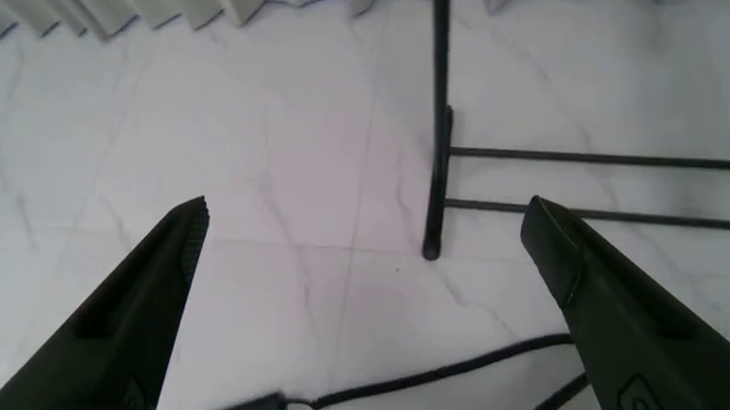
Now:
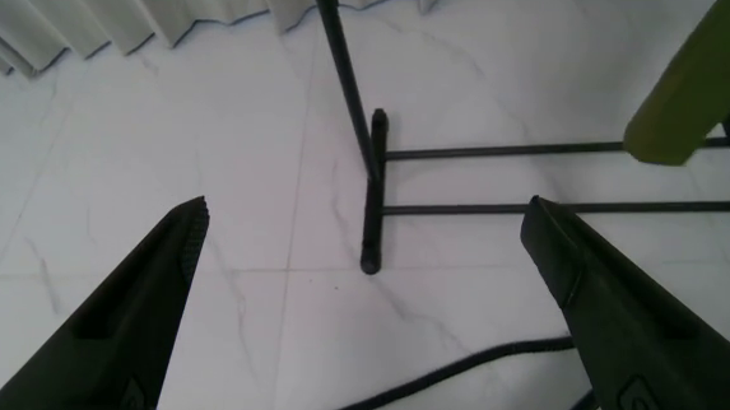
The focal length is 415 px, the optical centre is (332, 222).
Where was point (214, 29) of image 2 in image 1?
[284, 10]
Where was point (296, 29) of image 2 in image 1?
[366, 15]
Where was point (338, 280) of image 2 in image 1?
[399, 264]
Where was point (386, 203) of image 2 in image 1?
[448, 195]
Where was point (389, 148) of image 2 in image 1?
[453, 144]
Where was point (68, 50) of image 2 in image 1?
[138, 17]
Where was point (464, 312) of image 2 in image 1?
[516, 304]
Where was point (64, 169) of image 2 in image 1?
[137, 135]
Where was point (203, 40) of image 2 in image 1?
[272, 20]
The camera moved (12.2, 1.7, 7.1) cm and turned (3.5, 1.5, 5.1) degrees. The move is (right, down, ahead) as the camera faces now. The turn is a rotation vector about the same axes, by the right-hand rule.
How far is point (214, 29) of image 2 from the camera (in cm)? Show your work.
In image 1: (284, 10)
Lens distortion: small
Without the rotation = (284, 10) rotated by (-3.5, -1.5, -5.1) degrees = (257, 46)
Shift in x = 257 - 214 = 43 px
Pixels from centre = 257 - 332 = -75 px
Depth = (focal length * move right - pixels from centre * move ahead) / shift = (415 * 12.2 - (-75) * 7.1) / 43 = (5063 - (-532.5)) / 43 = 5595.5 / 43 = 130.1 cm
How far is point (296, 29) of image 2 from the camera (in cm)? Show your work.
In image 1: (366, 15)
Lens distortion: small
Without the rotation = (366, 15) rotated by (-3.5, -1.5, -5.1) degrees = (337, 44)
Shift in x = 337 - 296 = 41 px
Pixels from centre = 337 - 332 = 5 px
Depth = (focal length * move right - pixels from centre * move ahead) / shift = (415 * 12.2 - 5 * 7.1) / 41 = (5063 - 35.5) / 41 = 5027.5 / 41 = 122.6 cm
